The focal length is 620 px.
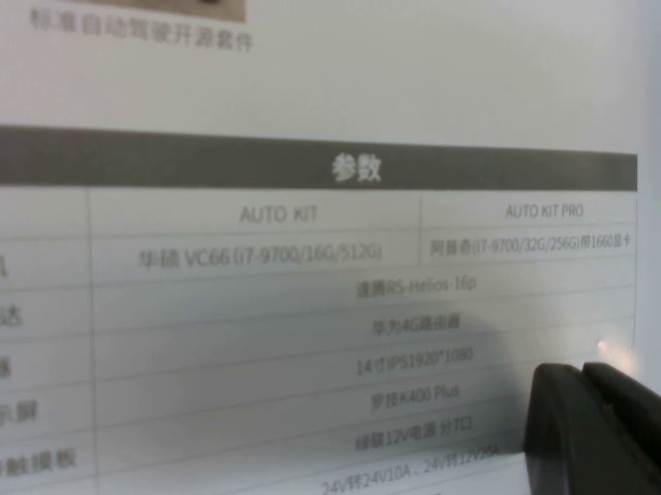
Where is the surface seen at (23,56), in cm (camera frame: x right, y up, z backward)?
(-4.1, 2.7, -8.4)

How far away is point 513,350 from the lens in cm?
12.4

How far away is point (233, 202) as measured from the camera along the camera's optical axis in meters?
0.097

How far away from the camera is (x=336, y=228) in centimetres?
10.5

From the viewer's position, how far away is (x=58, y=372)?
0.087 meters

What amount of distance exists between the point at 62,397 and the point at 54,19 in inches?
2.06

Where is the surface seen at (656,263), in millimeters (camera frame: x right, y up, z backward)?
(75, -2, -143)

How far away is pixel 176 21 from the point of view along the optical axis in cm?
9.3

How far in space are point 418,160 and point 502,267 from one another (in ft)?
0.092

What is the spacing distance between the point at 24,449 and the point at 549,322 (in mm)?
97

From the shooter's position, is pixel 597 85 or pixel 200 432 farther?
pixel 597 85

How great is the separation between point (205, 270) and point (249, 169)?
0.017 m

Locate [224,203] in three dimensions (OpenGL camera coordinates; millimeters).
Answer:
(-16, 8, -97)

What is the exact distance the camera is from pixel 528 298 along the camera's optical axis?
125 mm

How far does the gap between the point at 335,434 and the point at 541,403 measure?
0.035m

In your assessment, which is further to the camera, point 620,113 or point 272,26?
point 620,113

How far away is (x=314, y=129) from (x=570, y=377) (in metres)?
0.059

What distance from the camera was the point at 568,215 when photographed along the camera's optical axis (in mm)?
130

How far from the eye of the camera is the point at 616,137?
0.136 m

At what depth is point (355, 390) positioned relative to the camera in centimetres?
10.8
